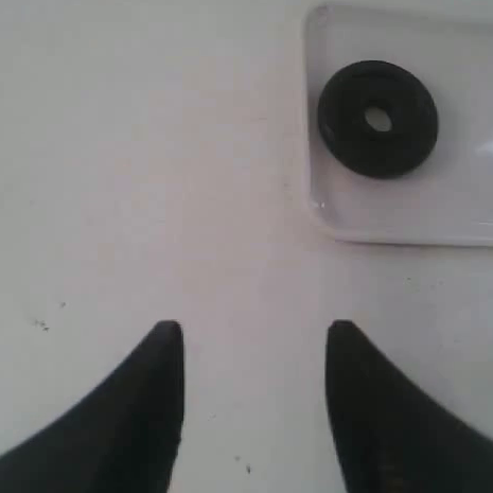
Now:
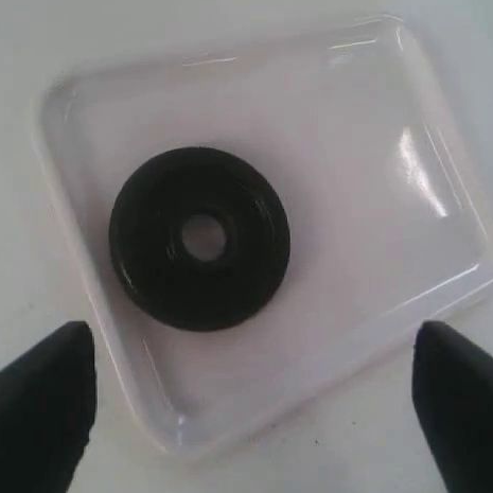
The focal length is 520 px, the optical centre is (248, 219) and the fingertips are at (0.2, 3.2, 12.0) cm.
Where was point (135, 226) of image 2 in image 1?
[338, 94]
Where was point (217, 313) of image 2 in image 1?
[372, 164]
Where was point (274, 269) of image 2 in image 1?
[419, 154]
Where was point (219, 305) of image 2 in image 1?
[375, 161]
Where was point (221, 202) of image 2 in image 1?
[396, 101]
